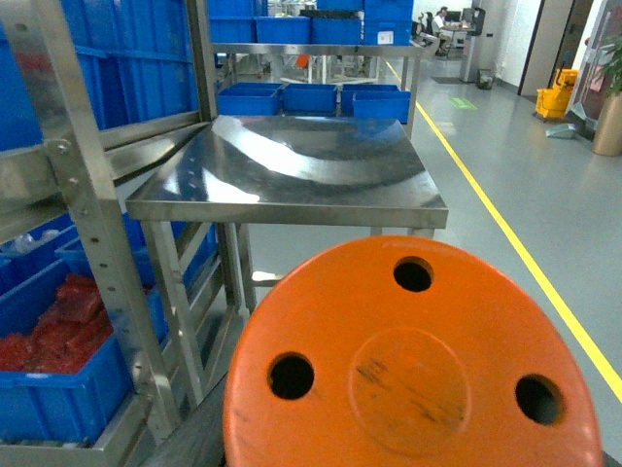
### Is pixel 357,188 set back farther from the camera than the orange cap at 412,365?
yep

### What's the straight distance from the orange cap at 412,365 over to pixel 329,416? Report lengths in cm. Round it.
2 cm

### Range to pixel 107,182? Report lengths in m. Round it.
0.60 m

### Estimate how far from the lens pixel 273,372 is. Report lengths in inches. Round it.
3 in

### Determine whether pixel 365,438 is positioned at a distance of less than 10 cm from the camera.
yep

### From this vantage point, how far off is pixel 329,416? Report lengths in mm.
68 mm

